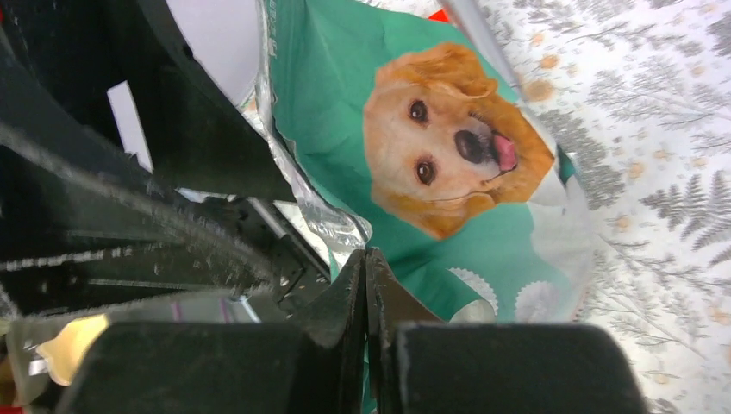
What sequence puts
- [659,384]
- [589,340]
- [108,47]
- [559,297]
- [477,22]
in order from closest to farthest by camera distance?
[589,340]
[108,47]
[559,297]
[659,384]
[477,22]

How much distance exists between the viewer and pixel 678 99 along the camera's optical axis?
38.7 centimetres

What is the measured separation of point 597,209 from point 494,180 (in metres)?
0.254

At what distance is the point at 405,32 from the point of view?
0.206 m

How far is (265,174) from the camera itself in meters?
0.173

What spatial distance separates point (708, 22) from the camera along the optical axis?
1.285 feet

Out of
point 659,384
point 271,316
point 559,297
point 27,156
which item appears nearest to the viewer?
point 27,156

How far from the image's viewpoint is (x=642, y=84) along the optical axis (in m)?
0.405

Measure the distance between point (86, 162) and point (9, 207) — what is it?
3.1 cm

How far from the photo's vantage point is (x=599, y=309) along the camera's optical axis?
14.87 inches

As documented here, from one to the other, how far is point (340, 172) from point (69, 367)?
0.750 m

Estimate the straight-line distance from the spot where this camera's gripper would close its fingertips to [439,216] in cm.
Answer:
6.9

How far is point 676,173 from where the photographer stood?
1.227 ft

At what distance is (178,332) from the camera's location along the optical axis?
0.033m

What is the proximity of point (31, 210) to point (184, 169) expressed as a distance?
0.221 ft

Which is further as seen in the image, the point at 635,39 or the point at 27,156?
the point at 635,39

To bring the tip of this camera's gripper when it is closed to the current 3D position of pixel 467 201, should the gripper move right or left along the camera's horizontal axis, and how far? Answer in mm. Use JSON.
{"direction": "right", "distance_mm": 56}

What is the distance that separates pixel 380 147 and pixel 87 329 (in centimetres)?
75.5

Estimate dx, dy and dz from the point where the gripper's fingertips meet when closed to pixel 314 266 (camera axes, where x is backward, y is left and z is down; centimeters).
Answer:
(-39.0, 7.9, 6.2)

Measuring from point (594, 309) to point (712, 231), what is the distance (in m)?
0.129

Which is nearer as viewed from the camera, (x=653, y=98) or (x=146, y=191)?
(x=146, y=191)

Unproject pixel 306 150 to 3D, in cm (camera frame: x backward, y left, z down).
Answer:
(-18.1, 3.0, -2.9)

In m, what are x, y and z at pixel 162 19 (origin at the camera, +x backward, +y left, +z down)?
(-0.147, 0.083, -0.077)

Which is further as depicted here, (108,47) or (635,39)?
(635,39)

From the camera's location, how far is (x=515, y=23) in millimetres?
489

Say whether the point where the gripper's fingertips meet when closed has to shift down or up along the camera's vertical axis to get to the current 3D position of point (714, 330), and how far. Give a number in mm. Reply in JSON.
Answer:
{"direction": "down", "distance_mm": 90}

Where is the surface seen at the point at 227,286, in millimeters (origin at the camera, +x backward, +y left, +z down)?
(-129, 49, 26)
